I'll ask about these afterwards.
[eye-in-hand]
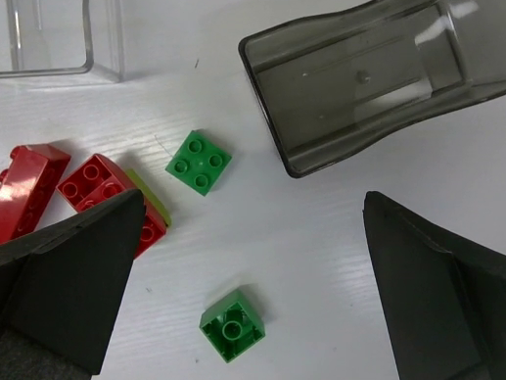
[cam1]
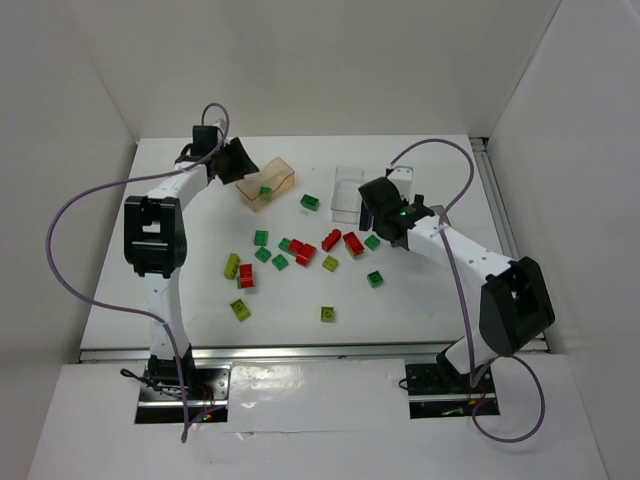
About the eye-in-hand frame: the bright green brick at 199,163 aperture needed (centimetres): 3.1
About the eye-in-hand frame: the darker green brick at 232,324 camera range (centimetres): 26.0
